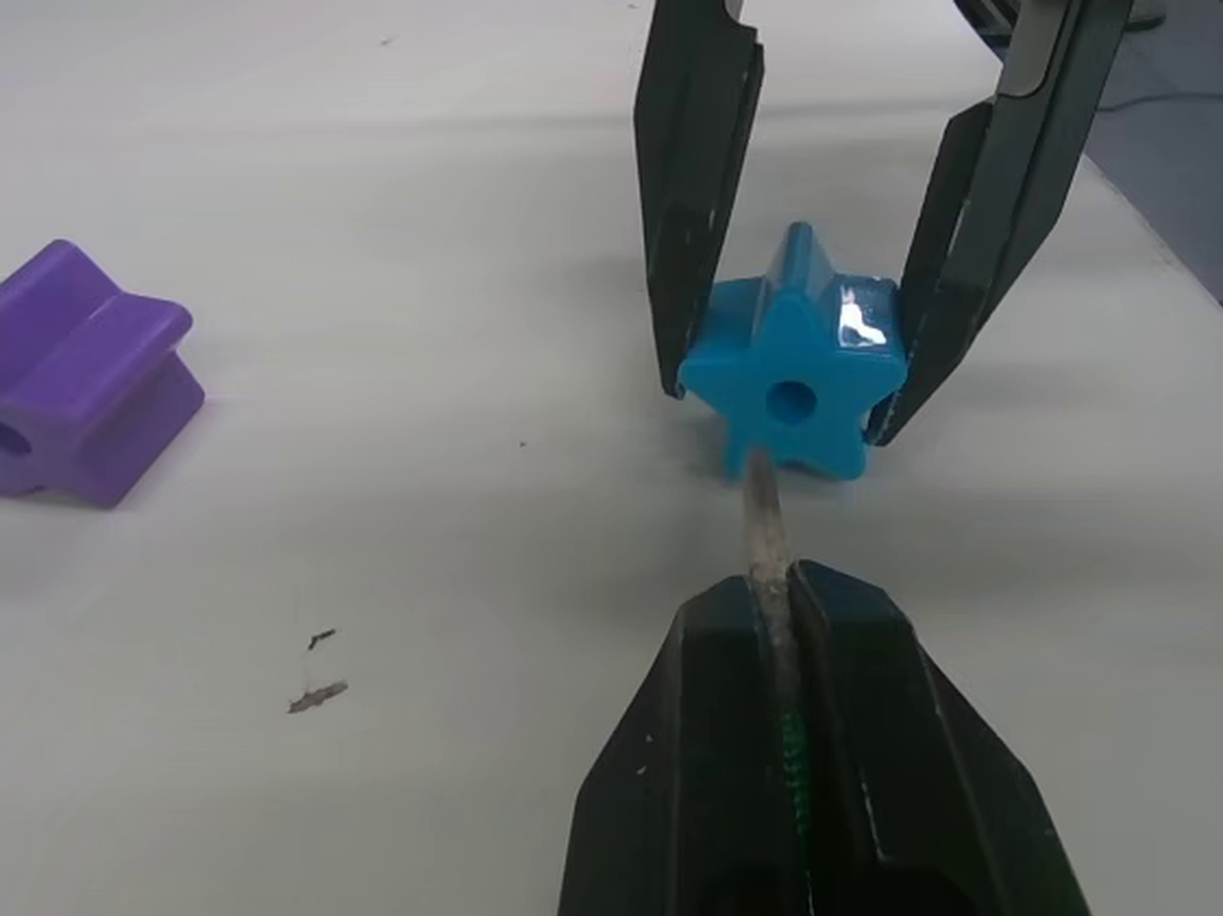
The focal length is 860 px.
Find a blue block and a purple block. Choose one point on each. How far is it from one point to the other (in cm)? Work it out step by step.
Blue block: at (795, 353), depth ≈ 12.3 cm
Purple block: at (99, 392), depth ≈ 13.1 cm
Gap across the image ≈ 10.7 cm
Depth gap = 13.1 - 12.3 = 0.8 cm
Straight-line distance = √(gap across the image² + depth gap²) = √(10.7² + 0.8²) = 10.7 cm
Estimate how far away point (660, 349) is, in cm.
13.2
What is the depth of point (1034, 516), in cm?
13.2
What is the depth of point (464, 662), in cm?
11.6
